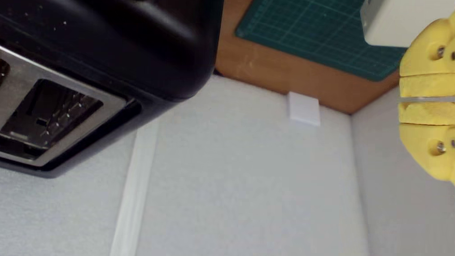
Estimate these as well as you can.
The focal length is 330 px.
Measure the width of the white block seen at (303, 104) from the image. Answer in centimeters. Format: JSON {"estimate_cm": 7.6}
